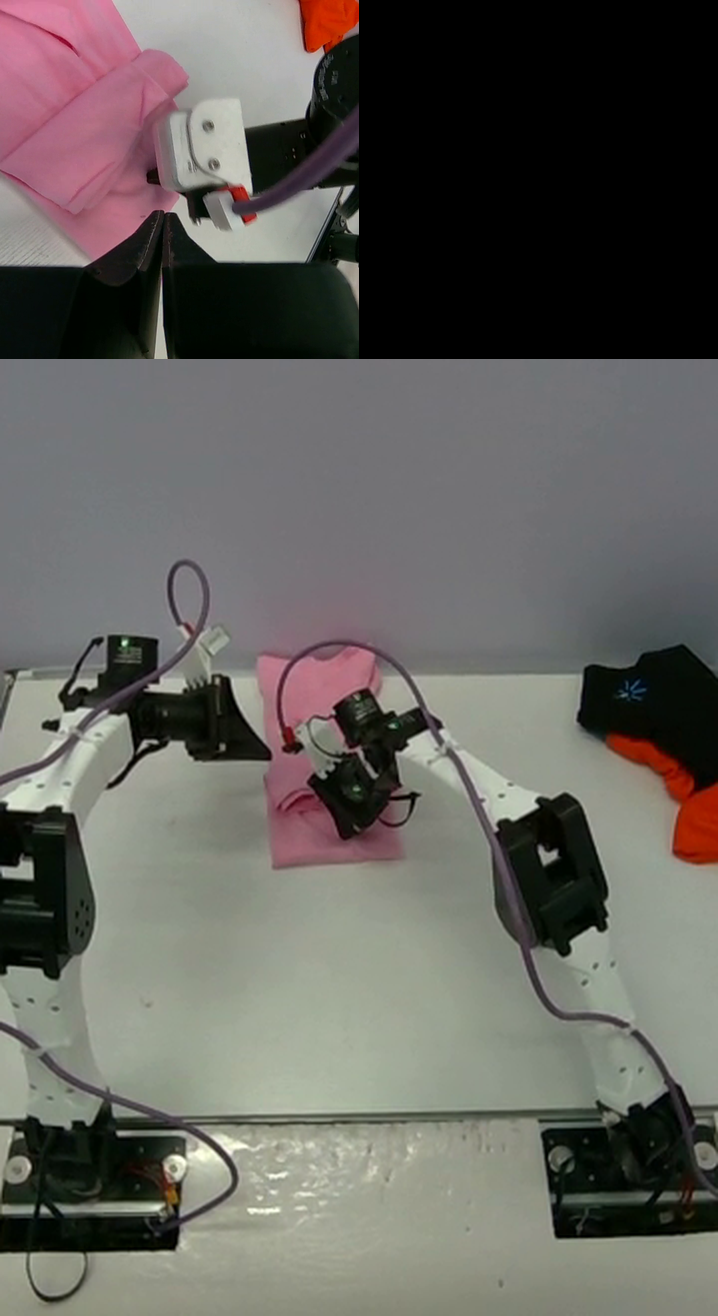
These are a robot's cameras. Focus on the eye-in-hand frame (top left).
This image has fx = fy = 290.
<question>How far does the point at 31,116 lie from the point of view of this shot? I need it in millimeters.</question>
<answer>Roughly 237 millimeters from the viewpoint.</answer>
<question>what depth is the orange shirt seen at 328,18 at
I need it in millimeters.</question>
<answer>I'd say 565 millimeters.</answer>
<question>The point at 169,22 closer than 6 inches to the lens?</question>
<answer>no</answer>
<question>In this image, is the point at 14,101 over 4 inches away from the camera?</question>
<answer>yes</answer>
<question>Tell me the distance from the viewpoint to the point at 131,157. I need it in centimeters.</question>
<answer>That's 27.8 centimeters.</answer>
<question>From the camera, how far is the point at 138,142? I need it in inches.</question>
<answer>10.9 inches from the camera.</answer>
